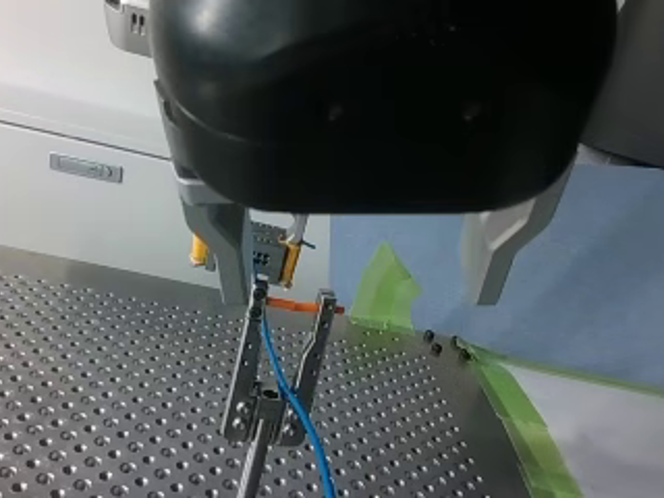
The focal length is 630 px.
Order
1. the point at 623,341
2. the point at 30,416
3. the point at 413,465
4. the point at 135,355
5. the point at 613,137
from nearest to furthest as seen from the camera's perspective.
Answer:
the point at 30,416 → the point at 413,465 → the point at 135,355 → the point at 623,341 → the point at 613,137

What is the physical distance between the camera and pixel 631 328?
2.786 ft

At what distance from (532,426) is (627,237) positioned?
1.816 feet

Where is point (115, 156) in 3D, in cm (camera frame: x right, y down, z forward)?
(-35.7, -15.2, 103.4)

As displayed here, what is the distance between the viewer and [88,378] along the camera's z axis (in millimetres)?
434

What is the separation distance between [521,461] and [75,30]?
1.126 metres

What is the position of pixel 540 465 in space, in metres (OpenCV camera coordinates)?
(0.157, 0.163, 0.476)

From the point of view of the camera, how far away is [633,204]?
1.039m

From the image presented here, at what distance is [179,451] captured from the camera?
1.259 feet

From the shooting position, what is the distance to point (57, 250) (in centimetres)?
107.3

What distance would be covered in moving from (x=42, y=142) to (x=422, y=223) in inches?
24.63

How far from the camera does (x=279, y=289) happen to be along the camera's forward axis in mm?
1093

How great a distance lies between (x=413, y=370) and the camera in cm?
57.9

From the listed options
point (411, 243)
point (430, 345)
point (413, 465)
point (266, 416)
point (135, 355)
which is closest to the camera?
point (266, 416)

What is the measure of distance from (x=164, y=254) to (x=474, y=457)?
75.8cm

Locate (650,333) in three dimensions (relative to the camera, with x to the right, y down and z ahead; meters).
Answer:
(0.418, 0.111, 0.843)

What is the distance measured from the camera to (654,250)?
3.151 feet

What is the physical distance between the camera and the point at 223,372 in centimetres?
48.7

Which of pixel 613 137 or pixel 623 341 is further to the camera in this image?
pixel 613 137

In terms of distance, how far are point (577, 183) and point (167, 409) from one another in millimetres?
866

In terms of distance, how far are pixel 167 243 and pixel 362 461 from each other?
0.750 meters

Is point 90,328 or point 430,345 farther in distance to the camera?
point 430,345

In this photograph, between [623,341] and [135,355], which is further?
[623,341]
